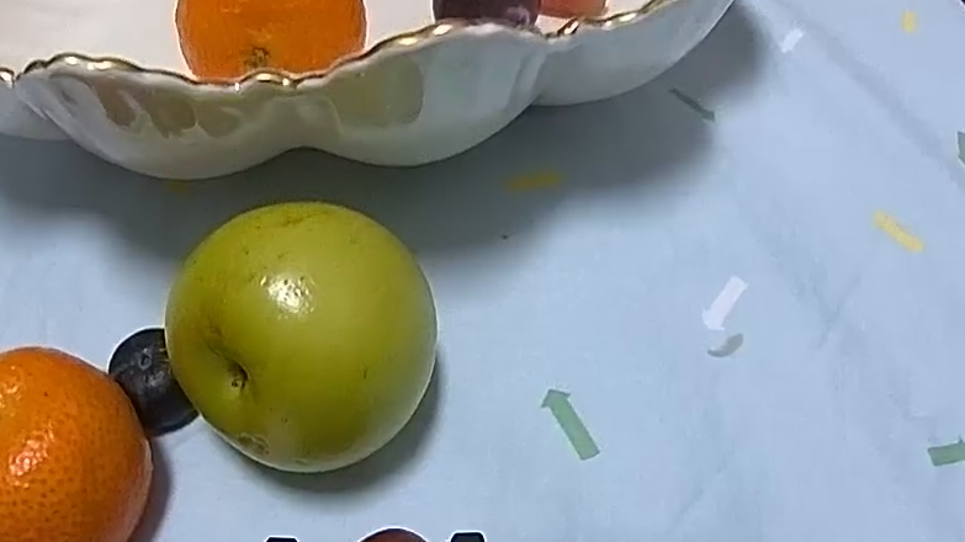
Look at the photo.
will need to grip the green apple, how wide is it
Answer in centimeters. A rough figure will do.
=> 5
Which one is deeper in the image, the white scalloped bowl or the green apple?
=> white scalloped bowl
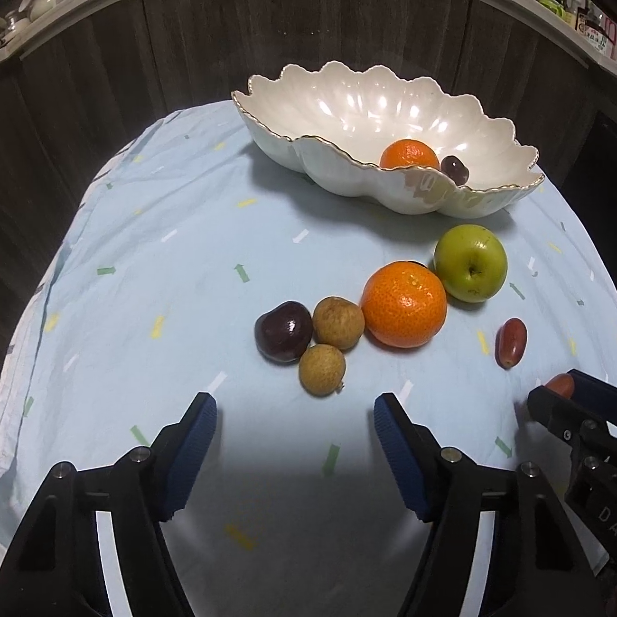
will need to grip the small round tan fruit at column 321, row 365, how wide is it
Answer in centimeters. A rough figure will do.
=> 2
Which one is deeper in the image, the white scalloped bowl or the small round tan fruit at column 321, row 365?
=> white scalloped bowl
